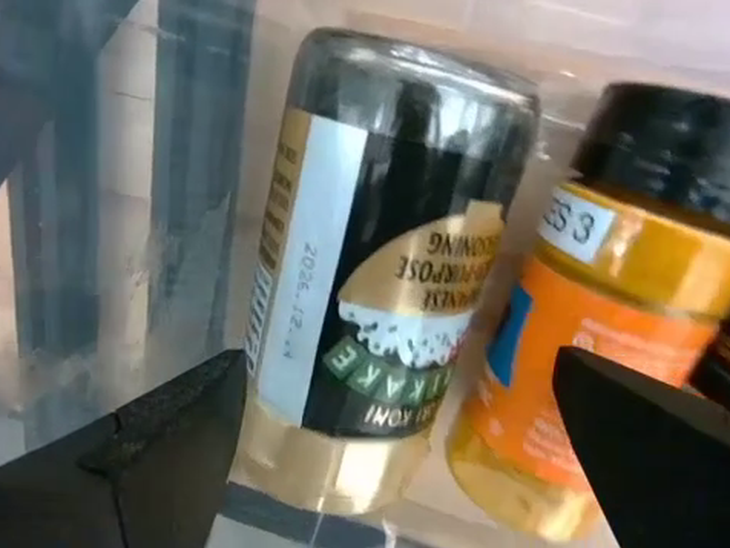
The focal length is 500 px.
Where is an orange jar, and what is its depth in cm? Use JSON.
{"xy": [597, 307], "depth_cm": 11.2}
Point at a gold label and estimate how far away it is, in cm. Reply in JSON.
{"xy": [367, 292], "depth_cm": 10.9}
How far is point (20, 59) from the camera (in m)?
0.180
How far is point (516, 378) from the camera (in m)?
0.127
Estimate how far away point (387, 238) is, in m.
0.105
